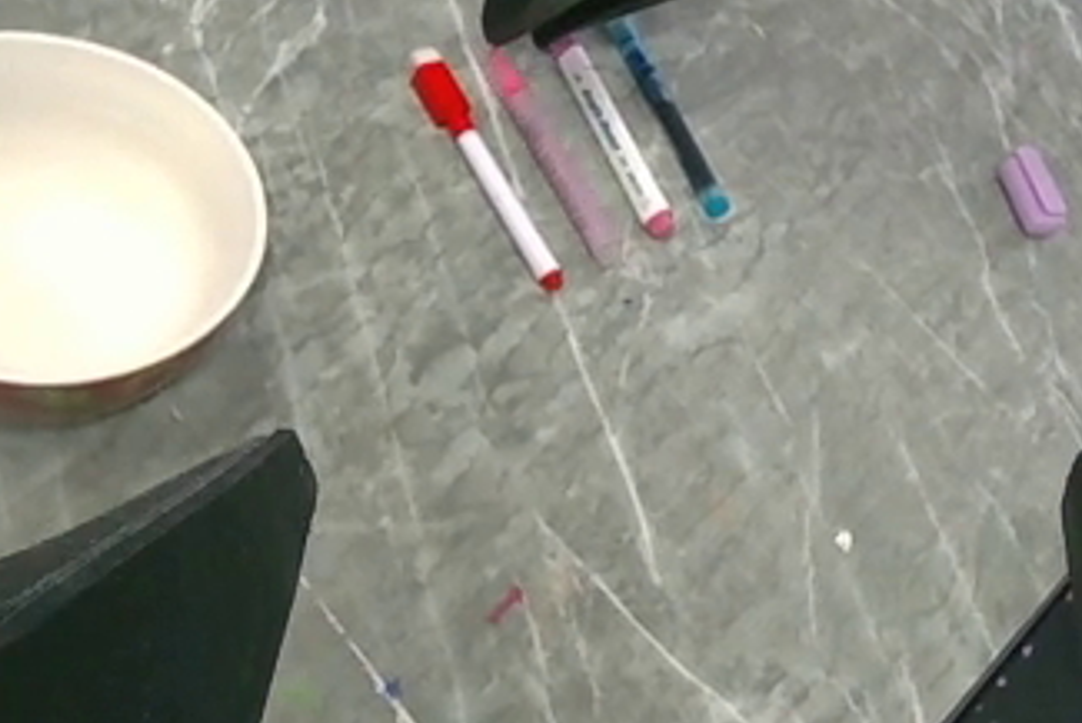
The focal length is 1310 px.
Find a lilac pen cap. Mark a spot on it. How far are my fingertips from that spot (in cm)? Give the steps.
Where the fingertips would meet: at (686, 473), depth ≈ 14.9 cm
Lilac pen cap: at (1033, 194), depth ≈ 64.1 cm
Ahead = object depth - fingertip depth = 64.1 - 14.9 = 49.2 cm
Right of the fingertips ≈ 15.1 cm
Down from the fingertips ≈ -7.8 cm
Distance = √(ahead² + right² + down²) = √(49.2² + 15.1² + (-7.8)²) = 52.1 cm
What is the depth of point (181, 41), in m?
0.474
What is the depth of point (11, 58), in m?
0.374
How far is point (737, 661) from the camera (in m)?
0.446
